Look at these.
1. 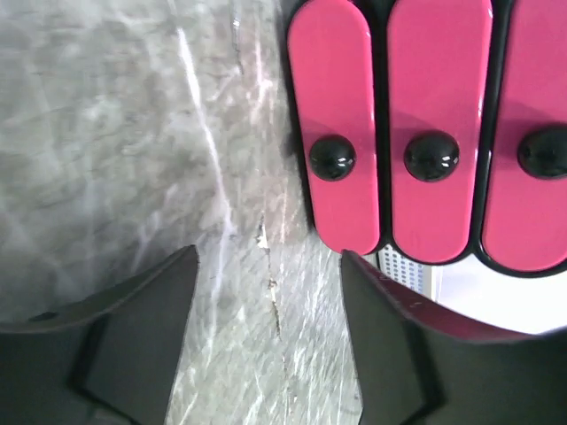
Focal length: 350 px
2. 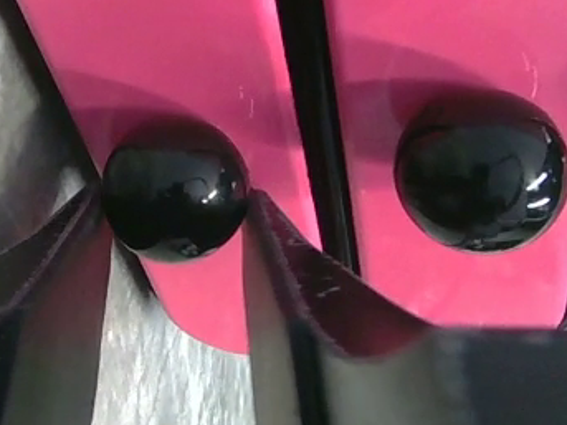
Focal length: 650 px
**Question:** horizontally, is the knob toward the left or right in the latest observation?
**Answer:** left

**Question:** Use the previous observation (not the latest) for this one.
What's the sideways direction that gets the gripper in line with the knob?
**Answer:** right

